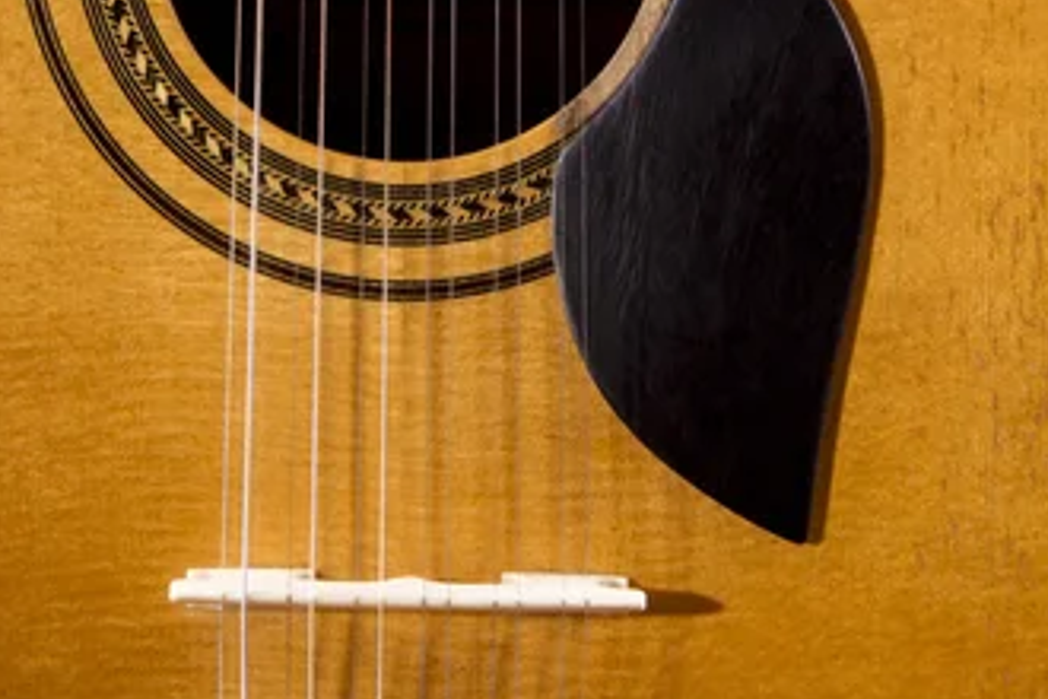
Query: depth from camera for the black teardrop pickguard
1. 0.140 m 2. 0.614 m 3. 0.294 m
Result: 2.
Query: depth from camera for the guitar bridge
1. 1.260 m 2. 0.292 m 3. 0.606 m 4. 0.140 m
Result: 3.
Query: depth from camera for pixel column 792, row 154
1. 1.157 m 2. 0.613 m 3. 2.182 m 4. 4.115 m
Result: 2.
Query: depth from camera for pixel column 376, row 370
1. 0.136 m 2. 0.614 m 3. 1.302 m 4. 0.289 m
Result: 2.
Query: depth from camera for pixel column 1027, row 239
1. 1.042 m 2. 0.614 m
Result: 2.
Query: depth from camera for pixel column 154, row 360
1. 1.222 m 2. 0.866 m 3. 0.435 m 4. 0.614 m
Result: 4.
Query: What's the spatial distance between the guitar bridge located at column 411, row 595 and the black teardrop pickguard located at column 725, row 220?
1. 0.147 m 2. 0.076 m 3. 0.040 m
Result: 2.
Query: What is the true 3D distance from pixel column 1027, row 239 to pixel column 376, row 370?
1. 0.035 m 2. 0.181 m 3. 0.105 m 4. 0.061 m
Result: 3.
